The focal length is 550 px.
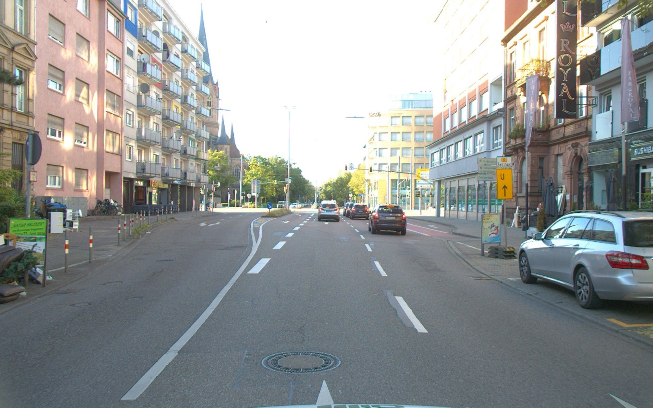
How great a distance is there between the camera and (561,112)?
27.1 meters

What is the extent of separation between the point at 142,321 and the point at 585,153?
25990 mm

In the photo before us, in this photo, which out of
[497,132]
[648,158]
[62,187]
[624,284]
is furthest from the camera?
[497,132]

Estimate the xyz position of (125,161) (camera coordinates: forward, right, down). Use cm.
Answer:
(4551, -1710, -310)

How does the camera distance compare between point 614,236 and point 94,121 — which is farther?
point 94,121

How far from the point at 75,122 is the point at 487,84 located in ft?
102

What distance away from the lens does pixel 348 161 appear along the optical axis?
73739mm

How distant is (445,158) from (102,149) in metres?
33.6

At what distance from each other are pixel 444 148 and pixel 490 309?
171 feet

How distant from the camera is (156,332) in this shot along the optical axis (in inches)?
267

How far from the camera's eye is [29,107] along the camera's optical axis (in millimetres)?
30310

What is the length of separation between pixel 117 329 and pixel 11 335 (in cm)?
125

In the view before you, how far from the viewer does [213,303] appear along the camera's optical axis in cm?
849

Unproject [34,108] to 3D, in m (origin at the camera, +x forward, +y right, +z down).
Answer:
(30.81, -16.70, -4.94)

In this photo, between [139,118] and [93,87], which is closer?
[93,87]

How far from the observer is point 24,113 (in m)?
30.2

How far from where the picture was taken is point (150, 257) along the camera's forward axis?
1616 cm

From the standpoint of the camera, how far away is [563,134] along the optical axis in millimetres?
30611

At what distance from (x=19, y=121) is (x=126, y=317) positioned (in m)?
26.1

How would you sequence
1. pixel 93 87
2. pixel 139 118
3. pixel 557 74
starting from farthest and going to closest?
pixel 139 118 > pixel 93 87 > pixel 557 74

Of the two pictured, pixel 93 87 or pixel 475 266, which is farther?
pixel 93 87

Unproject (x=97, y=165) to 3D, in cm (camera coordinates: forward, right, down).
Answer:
(4011, -1715, -243)

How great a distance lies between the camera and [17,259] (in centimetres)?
961
